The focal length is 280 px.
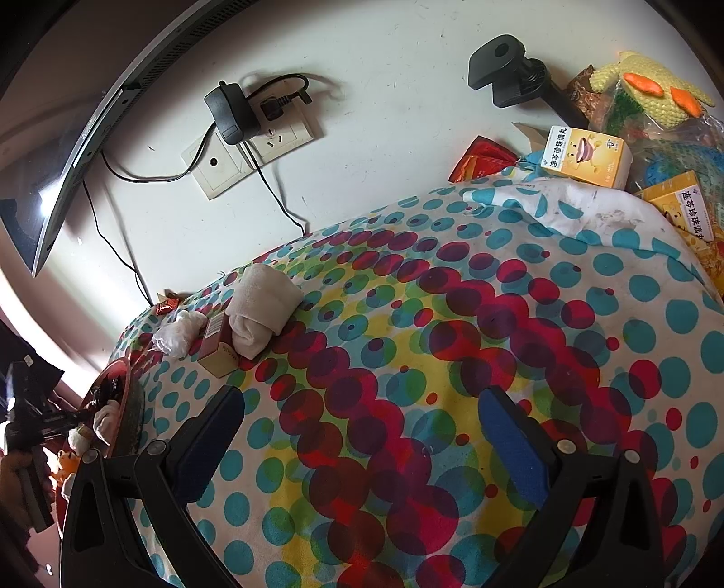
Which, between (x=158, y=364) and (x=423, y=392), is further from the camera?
(x=158, y=364)

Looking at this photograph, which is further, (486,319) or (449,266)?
(449,266)

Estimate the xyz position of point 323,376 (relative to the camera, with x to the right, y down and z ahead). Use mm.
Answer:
(-26, 47, 184)

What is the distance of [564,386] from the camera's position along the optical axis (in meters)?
0.11

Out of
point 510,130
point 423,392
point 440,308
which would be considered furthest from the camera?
point 510,130

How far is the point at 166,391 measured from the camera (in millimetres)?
252

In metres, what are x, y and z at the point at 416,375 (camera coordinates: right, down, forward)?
(0.031, 0.039, 0.155)

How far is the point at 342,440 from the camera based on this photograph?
0.14 meters

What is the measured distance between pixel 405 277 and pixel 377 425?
12.1cm

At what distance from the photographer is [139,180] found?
293 mm

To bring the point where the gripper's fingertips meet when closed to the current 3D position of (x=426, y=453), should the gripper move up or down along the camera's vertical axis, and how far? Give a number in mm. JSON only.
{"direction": "down", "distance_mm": 34}

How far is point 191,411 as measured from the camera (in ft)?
0.71

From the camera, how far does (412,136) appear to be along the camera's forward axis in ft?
0.92

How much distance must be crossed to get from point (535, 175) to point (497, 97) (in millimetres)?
100

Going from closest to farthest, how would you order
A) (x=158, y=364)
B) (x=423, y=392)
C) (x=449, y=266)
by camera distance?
(x=423, y=392)
(x=449, y=266)
(x=158, y=364)

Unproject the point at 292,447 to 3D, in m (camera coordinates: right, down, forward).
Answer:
(-0.042, 0.086, 0.152)

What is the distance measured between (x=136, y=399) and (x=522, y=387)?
383 millimetres

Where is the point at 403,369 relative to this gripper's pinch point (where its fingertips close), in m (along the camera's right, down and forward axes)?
(0.024, 0.000, 0.032)

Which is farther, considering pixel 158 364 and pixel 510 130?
pixel 158 364

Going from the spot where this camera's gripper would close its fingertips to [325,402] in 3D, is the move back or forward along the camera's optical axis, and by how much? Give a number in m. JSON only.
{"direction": "forward", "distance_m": 0.039}

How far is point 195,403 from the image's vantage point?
0.728 ft

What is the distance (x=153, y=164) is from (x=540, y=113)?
0.53 m

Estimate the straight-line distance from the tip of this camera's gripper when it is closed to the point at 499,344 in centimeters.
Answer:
7.9

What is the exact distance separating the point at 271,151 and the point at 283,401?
27.9 centimetres

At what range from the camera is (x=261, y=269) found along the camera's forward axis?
0.23 m

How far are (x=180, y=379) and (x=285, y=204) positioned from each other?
255mm

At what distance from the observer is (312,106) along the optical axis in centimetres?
25.5
